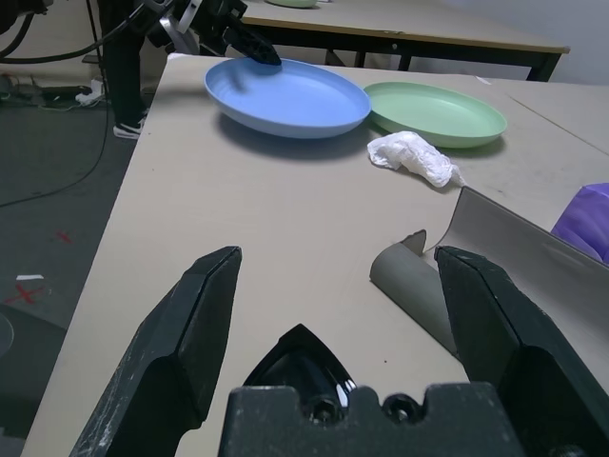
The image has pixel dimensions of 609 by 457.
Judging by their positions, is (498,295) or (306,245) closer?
(498,295)

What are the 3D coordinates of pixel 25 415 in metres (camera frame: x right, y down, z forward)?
(-0.254, 0.172, 0.341)

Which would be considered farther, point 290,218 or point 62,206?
point 62,206

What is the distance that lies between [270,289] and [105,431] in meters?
0.17

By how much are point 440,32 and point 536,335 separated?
1291 millimetres

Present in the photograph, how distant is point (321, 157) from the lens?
0.39 metres

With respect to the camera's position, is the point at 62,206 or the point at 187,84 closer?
the point at 187,84

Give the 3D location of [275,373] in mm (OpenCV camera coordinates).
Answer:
(-12, 71, 182)

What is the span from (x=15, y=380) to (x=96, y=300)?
0.20 metres

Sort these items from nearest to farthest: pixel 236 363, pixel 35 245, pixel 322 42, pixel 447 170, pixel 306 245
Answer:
1. pixel 236 363
2. pixel 306 245
3. pixel 447 170
4. pixel 322 42
5. pixel 35 245

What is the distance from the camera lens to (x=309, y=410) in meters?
0.06

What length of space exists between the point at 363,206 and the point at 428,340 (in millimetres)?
138

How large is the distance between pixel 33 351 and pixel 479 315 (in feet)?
1.30

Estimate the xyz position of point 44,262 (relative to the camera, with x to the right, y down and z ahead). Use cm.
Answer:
(-81.6, 10.6, 117.5)

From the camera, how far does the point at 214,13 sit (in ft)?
1.40

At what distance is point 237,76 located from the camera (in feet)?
1.54

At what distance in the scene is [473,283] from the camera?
9.8 cm

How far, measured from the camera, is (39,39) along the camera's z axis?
1.94 meters

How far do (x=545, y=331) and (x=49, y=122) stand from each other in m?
2.36

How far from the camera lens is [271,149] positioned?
387 mm

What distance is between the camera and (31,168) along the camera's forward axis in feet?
5.15

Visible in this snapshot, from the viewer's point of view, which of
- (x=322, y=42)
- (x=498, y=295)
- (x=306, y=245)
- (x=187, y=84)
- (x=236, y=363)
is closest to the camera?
(x=498, y=295)

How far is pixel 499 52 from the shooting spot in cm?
119.3
